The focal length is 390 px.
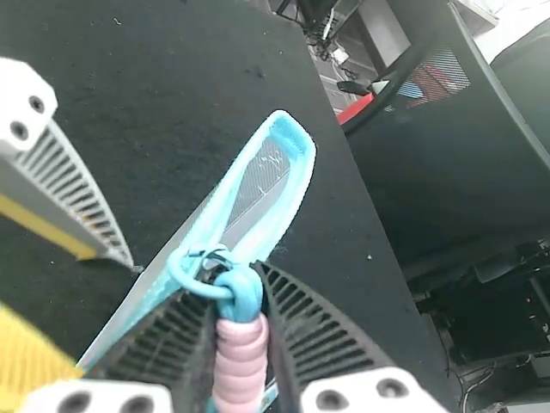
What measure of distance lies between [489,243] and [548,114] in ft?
0.781

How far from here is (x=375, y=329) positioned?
18.17 inches

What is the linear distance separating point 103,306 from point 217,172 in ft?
0.618

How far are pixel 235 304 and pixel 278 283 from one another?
0.56 inches

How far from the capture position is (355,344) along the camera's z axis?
9.0cm

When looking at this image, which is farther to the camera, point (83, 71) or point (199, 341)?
point (83, 71)

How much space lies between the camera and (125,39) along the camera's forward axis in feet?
1.491

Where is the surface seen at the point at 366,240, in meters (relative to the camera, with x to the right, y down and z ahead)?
(0.131, 0.052, 0.529)

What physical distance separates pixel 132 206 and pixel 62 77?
0.150 metres

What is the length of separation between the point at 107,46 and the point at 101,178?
17.1 centimetres

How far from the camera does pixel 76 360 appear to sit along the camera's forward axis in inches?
11.10

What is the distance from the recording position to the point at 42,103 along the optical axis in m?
0.122

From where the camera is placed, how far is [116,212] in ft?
1.149

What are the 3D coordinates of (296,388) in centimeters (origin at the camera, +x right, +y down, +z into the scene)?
(0.5, 3.8, 7.9)

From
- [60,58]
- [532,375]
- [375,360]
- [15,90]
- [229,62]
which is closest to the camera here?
[375,360]

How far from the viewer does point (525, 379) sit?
1.412 metres

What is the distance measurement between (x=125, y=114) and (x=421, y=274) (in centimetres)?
57.7

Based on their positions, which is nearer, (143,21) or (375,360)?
(375,360)

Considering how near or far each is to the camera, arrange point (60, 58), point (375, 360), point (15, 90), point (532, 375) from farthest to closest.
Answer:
point (532, 375) > point (60, 58) > point (15, 90) > point (375, 360)

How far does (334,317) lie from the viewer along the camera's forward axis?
0.321ft

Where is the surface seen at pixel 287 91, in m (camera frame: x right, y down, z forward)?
(0.026, -0.167, 0.589)

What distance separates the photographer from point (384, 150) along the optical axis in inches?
29.44
